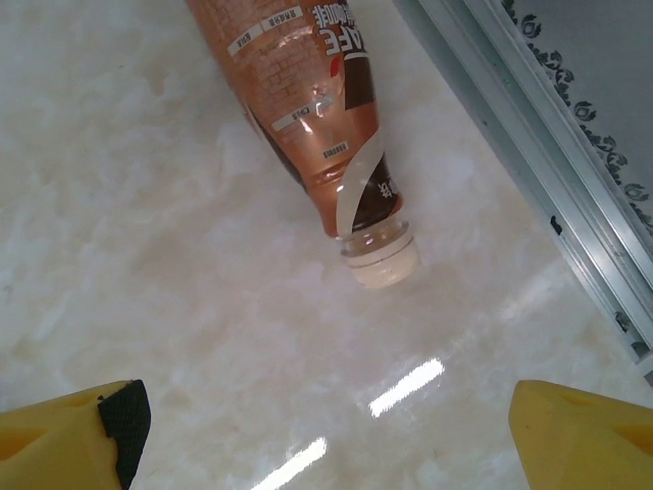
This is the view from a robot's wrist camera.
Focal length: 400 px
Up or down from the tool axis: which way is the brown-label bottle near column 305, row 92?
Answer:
Shift up.
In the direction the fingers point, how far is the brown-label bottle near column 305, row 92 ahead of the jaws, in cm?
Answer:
9.2 centimetres in the pointing direction.
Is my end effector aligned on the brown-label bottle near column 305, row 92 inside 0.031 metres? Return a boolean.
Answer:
False
